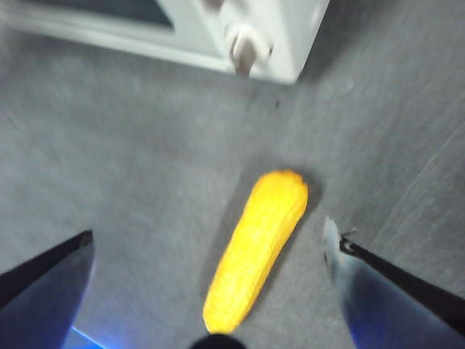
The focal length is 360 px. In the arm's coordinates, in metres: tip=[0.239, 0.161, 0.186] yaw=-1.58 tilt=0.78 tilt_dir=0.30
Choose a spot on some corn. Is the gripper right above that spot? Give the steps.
Corn: pixel (275, 207)
Where the gripper would land: (267, 274)
Offset right in the image: about 0.010 m
Offset up in the image: about 0.046 m
Image right, in the arm's axes = (cos(yaw), sin(yaw)) = (cos(-1.58), sin(-1.58)) = (-0.009, -1.000)
Image up, in the arm's axes = (-sin(yaw), cos(yaw)) = (1.000, -0.009)
Move = offset right * image right + offset up * image up = 0.010 * (-0.009, -1.000) + 0.046 * (1.000, -0.009) = (0.046, -0.010) m
Goal = tip + move = (0.239, 0.161) + (0.046, -0.010) = (0.285, 0.151) m
Length of the move = sqrt(0.046^2 + (-0.010)^2) = 0.047 m
Lined up (within 0.02 m)? 0.047 >= 0.02, so no
